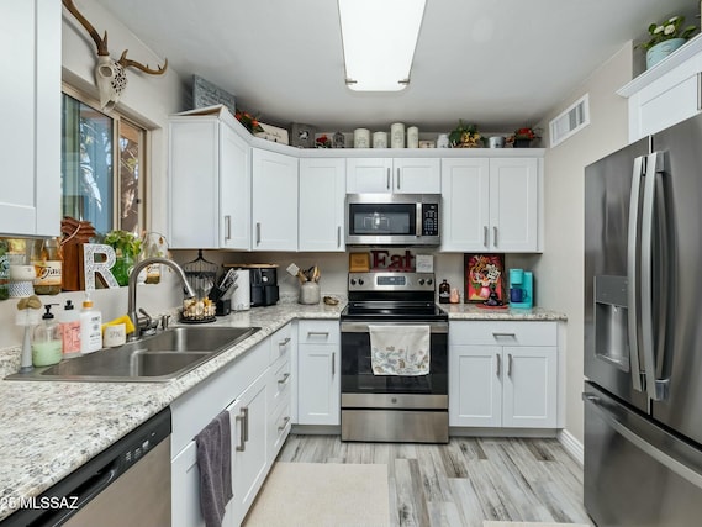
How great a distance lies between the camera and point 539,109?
2.73 metres

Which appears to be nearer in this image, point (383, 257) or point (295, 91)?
point (295, 91)

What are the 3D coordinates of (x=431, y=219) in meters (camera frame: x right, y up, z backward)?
(0.64, 0.35, -2.84)

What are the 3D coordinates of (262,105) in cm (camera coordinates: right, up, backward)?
(-66, 119, -276)

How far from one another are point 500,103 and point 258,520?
3.02 meters

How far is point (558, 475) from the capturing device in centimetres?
213

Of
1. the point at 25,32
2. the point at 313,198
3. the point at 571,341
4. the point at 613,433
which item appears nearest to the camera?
the point at 25,32

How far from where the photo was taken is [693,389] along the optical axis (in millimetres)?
1080

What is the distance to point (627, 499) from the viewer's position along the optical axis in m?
1.38

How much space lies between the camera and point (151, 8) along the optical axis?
1709mm

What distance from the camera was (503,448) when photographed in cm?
247

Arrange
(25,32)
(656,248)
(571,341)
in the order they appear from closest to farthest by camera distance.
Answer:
(25,32), (656,248), (571,341)

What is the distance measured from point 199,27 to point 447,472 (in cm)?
281

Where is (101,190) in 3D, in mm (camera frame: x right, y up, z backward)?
(-1240, 363, -1862)

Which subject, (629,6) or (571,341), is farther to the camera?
(571,341)

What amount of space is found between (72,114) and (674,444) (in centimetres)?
269

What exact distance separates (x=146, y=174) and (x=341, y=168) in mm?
1380

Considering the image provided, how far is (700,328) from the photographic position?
1.06 meters

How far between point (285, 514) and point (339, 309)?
1356 mm

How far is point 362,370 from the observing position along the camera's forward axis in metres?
2.56

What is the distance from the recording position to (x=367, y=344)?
2542mm

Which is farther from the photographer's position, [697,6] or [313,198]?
[313,198]

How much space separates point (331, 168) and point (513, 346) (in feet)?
6.35
